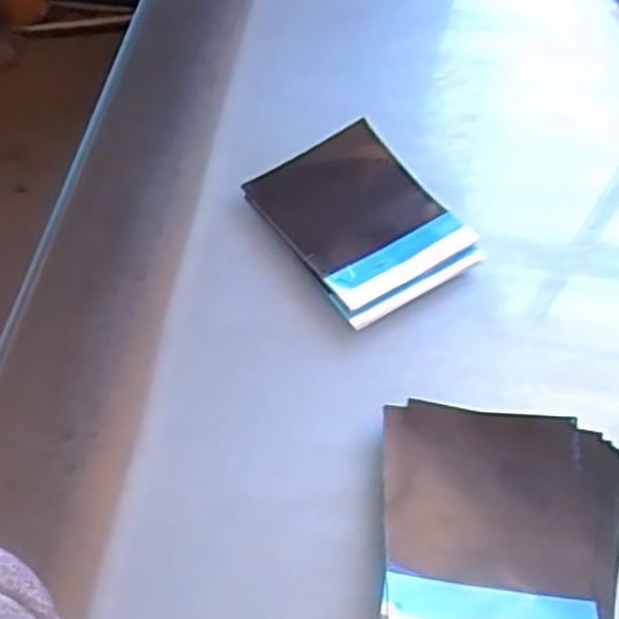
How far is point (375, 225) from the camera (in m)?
0.48
